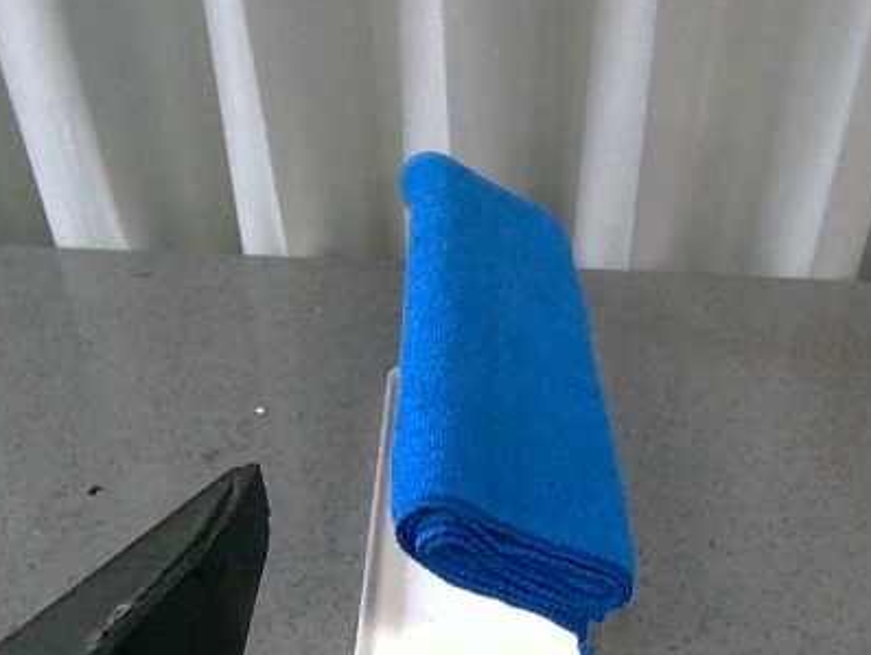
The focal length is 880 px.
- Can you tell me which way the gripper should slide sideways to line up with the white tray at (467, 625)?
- Left.
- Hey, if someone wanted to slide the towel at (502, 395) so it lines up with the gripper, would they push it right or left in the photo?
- Right.
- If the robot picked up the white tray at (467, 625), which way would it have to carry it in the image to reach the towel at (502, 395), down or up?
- Up.
